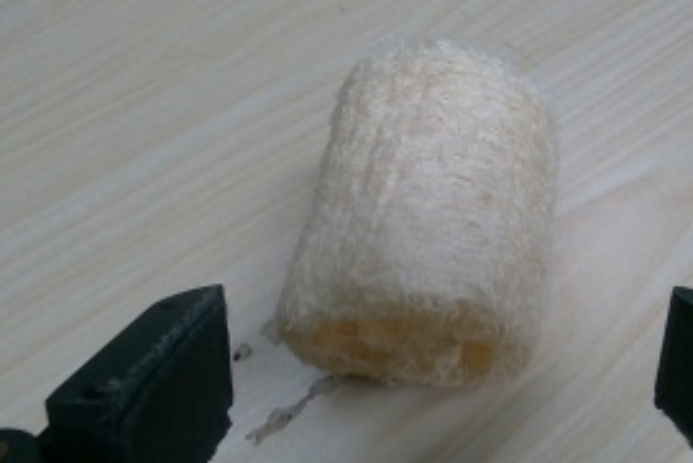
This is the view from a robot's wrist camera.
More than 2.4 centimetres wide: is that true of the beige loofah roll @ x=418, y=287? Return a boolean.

True

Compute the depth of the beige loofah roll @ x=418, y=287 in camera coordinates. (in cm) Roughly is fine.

10 centimetres

